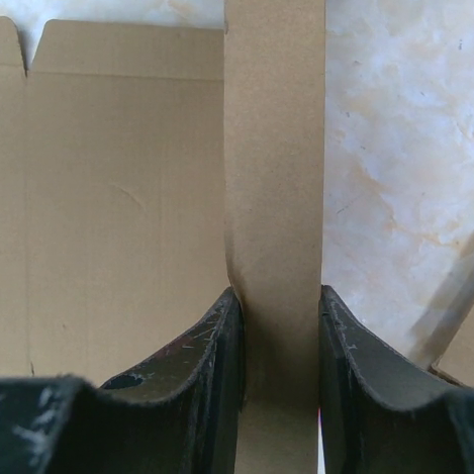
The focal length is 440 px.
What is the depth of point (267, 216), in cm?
12.4
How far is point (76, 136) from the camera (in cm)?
25.3
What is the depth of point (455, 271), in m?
0.28
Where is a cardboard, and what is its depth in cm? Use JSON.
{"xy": [276, 16], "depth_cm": 11.7}
